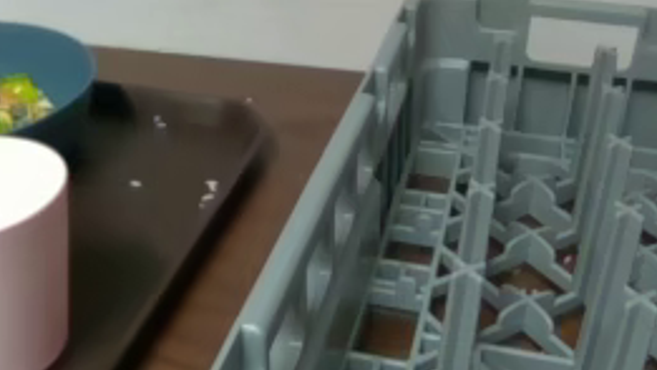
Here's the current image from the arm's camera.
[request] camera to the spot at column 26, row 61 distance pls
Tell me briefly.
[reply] Maybe 0.55 m.
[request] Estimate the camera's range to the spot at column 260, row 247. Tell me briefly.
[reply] I'd estimate 0.42 m.
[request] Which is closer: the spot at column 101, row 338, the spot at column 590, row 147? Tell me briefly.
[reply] It looks like the spot at column 101, row 338 is nearer.
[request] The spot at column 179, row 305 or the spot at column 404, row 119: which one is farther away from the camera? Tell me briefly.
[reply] The spot at column 404, row 119, I'd say.
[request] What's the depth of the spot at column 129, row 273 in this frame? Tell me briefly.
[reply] I'd say 0.40 m.
